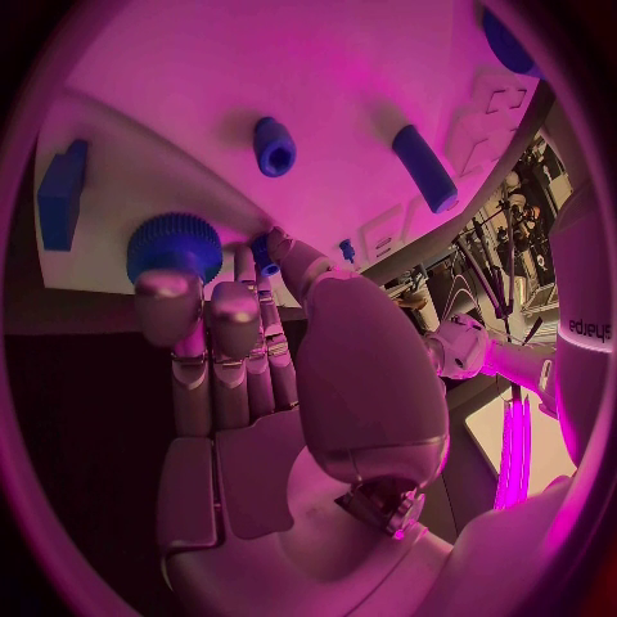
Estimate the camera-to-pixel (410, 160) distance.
I'd say 6 centimetres.
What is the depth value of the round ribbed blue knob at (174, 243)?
The camera is 7 centimetres from the round ribbed blue knob at (174, 243).
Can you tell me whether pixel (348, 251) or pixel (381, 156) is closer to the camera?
Should be pixel (381, 156).
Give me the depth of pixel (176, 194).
Estimated at 6 centimetres.
